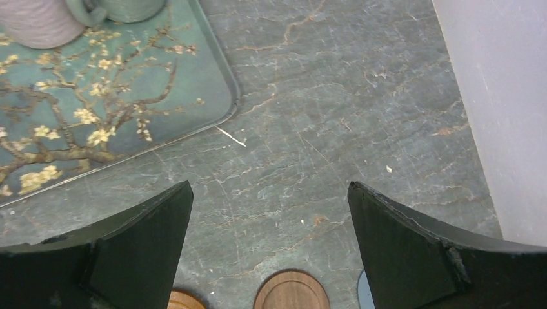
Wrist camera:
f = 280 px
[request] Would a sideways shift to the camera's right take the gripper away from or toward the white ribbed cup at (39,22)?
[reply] away from
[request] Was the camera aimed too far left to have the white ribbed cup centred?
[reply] no
